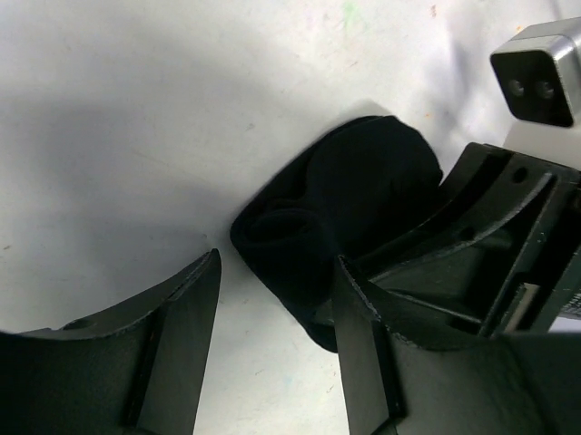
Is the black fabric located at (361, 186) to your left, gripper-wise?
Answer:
no
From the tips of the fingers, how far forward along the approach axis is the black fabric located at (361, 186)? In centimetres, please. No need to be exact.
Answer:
5
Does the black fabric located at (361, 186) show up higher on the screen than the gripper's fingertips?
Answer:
yes
